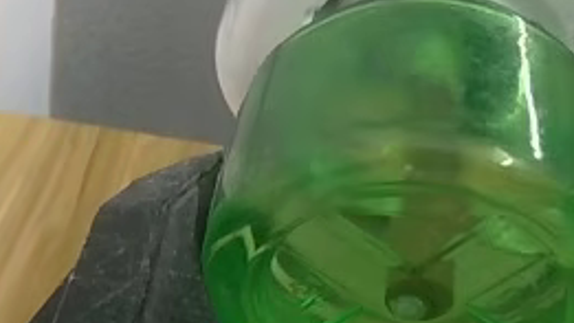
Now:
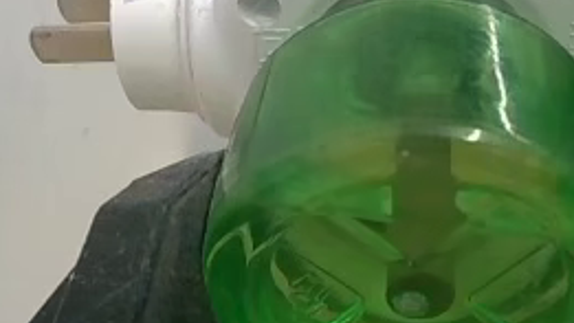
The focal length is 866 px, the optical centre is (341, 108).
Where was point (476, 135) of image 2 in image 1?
moved
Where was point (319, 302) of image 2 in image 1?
moved
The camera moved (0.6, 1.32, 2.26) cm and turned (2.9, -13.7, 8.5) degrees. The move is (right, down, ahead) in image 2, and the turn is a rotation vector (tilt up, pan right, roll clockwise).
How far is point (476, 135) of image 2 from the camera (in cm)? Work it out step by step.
In image 1: it moved, so can't triangulate
Depth: about 7.4 cm
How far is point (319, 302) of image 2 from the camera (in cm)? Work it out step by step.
In image 1: it moved, so can't triangulate
Depth: about 8.6 cm
